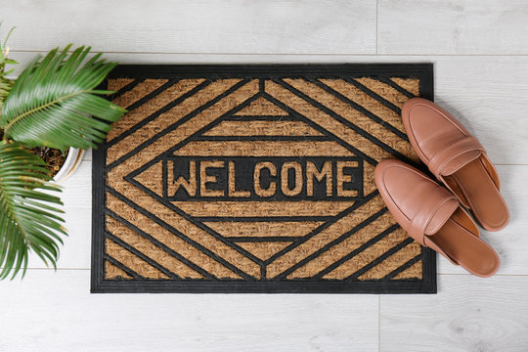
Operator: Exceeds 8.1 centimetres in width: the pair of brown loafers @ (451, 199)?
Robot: Yes.
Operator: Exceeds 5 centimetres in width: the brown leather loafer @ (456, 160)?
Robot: Yes.
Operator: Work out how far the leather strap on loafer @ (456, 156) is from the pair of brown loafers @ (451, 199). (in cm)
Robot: It's about 7.0 centimetres.
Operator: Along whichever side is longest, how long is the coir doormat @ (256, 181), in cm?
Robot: It's about 55.4 centimetres long.
